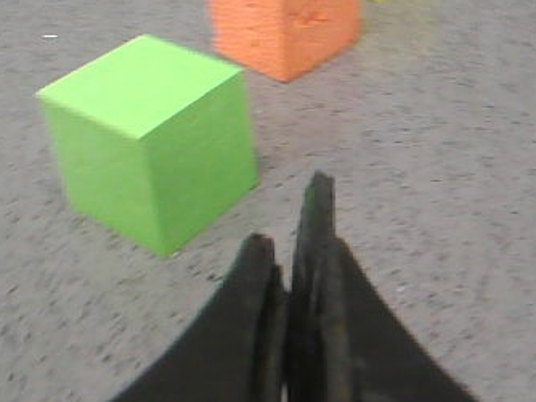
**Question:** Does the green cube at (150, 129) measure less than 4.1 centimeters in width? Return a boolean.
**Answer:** False

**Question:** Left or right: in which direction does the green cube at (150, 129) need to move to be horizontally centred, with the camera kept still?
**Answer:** Right.

